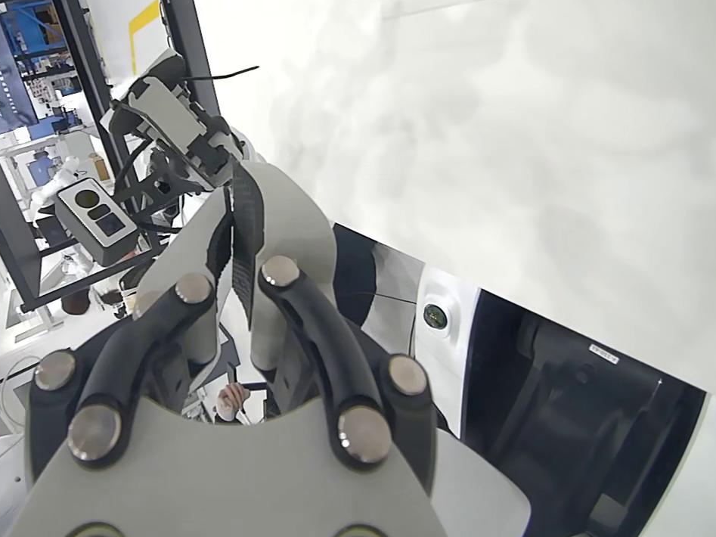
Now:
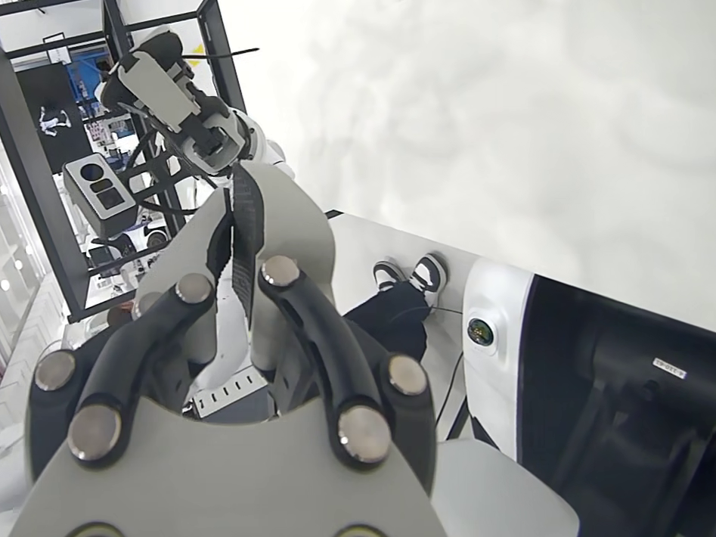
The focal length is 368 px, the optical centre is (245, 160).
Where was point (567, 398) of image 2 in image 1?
[507, 373]
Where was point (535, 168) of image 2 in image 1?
[537, 213]
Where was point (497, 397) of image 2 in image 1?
[446, 373]
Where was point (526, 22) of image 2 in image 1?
[554, 69]
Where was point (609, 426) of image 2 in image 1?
[544, 400]
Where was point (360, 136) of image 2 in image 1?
[345, 145]
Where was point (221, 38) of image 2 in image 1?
[182, 3]
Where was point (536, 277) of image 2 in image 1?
hidden
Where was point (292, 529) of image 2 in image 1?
on the gripper
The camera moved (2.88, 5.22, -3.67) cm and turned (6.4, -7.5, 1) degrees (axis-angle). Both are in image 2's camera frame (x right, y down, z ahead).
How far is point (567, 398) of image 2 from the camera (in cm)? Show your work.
Same point in image 1: (507, 373)
Lens distortion: too large to triangulate
Depth ≈ 55.4 cm
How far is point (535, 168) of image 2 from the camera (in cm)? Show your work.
Same point in image 1: (537, 213)
Lens distortion: too large to triangulate
Depth ≈ 24.4 cm
